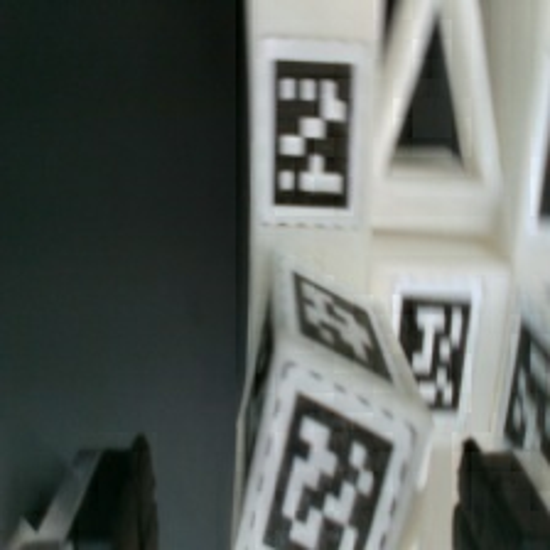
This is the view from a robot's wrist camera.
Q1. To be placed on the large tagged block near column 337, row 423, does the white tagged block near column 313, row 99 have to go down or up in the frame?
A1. down

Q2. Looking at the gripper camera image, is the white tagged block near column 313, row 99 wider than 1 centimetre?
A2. yep

